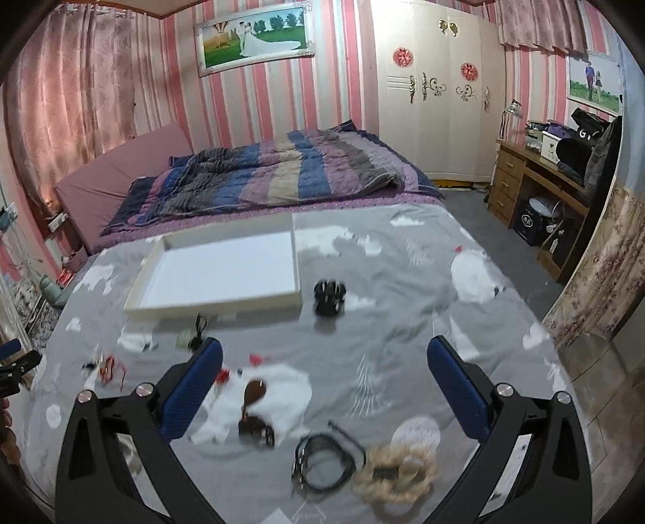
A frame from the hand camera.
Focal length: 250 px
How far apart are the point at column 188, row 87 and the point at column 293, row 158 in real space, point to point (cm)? 197.5
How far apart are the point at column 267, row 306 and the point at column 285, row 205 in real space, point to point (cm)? 91.3
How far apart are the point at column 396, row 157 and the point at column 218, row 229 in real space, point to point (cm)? 147.5
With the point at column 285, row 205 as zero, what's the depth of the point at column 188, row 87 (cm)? 86.6
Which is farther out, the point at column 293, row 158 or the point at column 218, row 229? point at column 293, row 158
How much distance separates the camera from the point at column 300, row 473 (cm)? 18.7
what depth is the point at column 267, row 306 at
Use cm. 36.4
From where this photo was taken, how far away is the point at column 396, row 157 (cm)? 158.9
